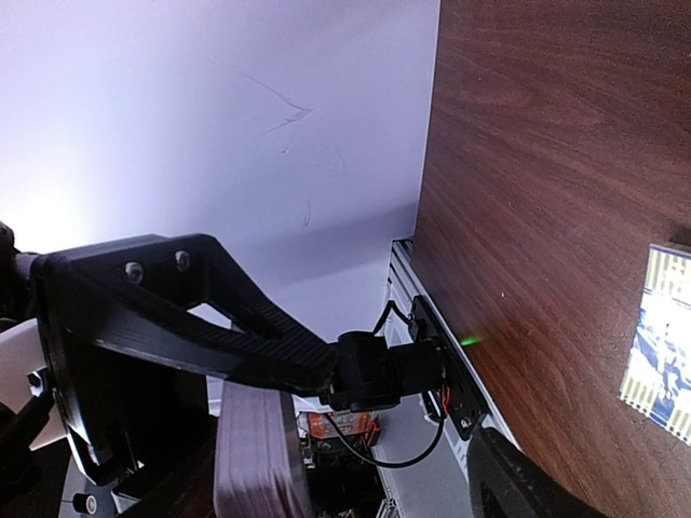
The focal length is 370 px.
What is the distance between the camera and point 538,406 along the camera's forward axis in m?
0.261

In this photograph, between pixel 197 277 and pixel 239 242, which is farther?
pixel 239 242

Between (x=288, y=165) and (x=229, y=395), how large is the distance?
17.22 inches

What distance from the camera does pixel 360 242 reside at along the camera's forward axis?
22.75 inches

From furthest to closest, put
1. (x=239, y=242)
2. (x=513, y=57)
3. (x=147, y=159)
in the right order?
1. (x=239, y=242)
2. (x=147, y=159)
3. (x=513, y=57)

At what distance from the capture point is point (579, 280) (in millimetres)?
218

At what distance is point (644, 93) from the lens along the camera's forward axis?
14.4 centimetres

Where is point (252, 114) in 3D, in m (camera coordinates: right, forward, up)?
(-0.126, 0.434, 0.180)

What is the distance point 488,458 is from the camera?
78mm

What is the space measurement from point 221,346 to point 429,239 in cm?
40.2

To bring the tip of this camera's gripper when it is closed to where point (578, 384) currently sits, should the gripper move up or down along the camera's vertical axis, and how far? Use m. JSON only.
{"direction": "down", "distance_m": 0.038}

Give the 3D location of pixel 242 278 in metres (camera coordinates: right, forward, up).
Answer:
(-0.037, 0.121, -0.008)

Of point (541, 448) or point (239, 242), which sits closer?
point (541, 448)

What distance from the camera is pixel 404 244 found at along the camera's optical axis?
0.574m

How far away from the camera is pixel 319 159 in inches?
19.13

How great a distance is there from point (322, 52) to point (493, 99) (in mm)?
225

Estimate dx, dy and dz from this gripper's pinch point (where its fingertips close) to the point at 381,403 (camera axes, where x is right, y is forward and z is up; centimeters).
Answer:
(3.1, 27.9, -10.3)

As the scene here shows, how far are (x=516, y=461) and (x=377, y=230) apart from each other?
0.508 meters

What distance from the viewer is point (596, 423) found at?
0.196 m

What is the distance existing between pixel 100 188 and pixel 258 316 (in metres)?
0.487

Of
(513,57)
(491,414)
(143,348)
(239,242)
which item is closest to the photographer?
(143,348)

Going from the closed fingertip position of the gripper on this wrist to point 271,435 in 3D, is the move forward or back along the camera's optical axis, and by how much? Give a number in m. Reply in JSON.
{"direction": "back", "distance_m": 0.025}

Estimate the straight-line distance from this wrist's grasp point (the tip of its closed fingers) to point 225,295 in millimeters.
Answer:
67

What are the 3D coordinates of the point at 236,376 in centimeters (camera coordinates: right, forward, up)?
(-2.7, 8.2, -2.9)

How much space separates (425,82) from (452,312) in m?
0.291

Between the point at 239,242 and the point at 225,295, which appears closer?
the point at 225,295

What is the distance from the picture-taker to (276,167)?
0.482 m
